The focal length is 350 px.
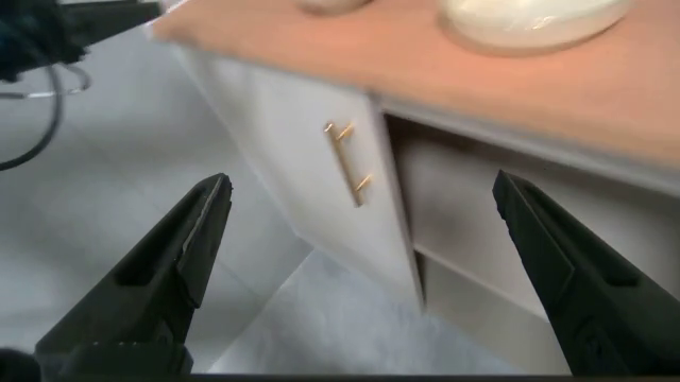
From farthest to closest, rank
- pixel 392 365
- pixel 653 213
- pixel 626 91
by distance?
pixel 392 365 → pixel 653 213 → pixel 626 91

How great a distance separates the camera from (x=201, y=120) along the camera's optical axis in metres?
0.670

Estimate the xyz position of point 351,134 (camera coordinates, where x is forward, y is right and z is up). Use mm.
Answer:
(401, 14, 64)

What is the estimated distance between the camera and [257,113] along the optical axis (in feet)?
1.811

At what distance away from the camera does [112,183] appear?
1.984 feet

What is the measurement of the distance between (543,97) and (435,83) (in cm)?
6.8

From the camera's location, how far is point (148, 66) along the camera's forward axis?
0.563 m

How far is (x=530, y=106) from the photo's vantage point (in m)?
0.208

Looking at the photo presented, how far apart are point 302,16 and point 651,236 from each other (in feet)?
1.782

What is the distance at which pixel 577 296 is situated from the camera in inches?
3.19

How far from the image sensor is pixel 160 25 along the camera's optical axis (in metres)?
0.466

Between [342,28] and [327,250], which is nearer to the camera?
[342,28]

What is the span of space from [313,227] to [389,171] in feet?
1.410

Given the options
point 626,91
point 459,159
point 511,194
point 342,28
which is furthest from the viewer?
point 459,159

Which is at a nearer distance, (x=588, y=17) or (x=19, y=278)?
(x=588, y=17)

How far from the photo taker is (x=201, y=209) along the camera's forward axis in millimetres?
101

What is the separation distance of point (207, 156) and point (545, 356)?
0.759m

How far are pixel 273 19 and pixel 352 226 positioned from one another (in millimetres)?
377

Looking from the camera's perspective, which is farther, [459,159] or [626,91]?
[459,159]

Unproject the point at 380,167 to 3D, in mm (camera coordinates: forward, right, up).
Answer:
(421, 50, 28)

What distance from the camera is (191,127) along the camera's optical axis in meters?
0.661

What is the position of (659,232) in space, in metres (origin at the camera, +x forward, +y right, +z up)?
(0.475, 0.439, -0.059)

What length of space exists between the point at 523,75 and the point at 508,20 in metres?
0.041
